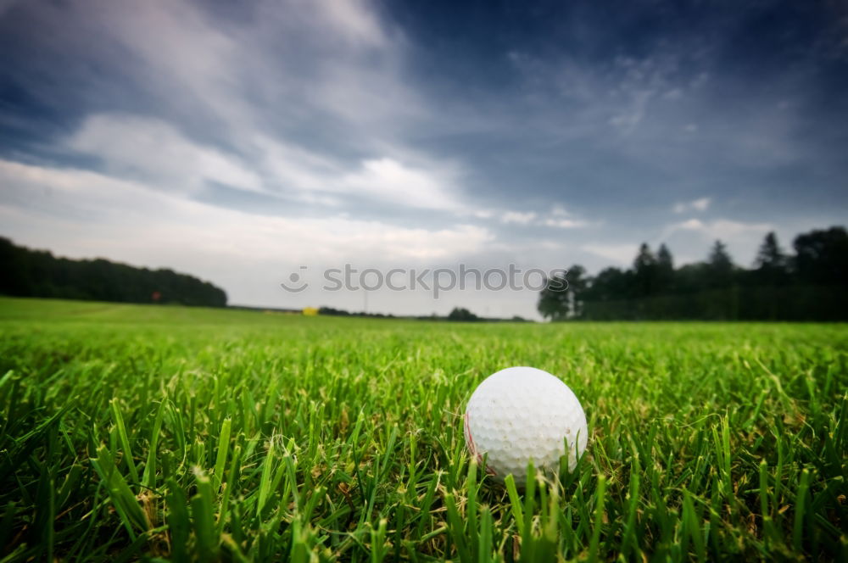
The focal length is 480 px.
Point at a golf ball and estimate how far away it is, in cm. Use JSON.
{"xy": [524, 422], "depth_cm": 17.1}
